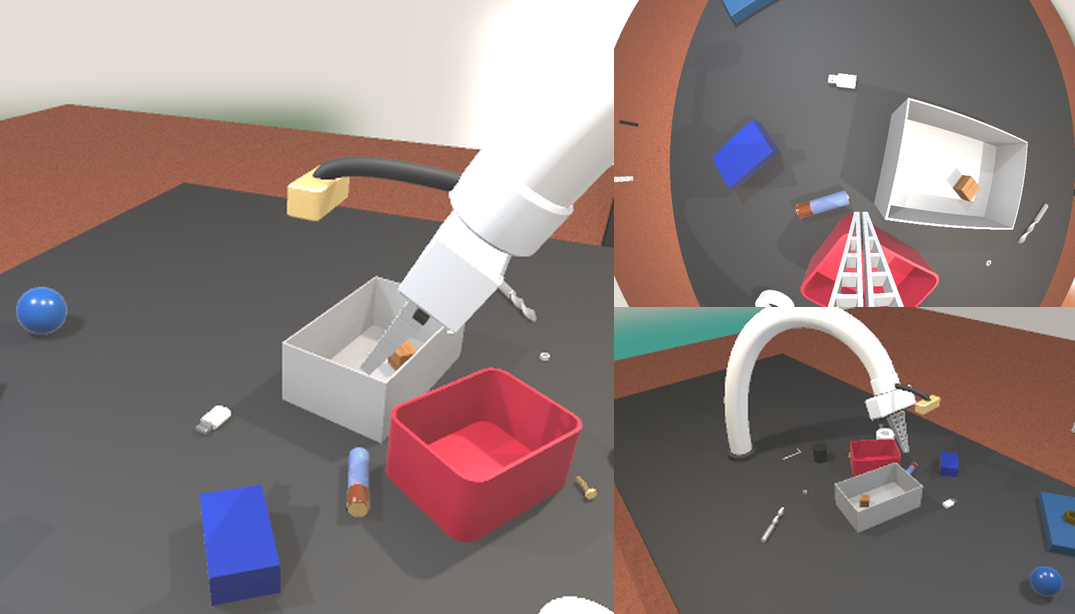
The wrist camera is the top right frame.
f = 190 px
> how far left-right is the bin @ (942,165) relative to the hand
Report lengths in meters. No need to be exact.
0.12 right
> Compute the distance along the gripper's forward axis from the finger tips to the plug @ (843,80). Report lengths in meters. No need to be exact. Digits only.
0.15
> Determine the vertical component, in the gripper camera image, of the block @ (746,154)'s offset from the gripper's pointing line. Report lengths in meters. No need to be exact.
0.01 up
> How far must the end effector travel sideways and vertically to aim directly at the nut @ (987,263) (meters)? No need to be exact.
0.25 right, then 0.17 down
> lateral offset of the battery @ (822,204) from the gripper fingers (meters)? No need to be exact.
0.04 left
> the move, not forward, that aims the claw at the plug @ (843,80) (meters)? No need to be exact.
0.02 left, then 0.08 up
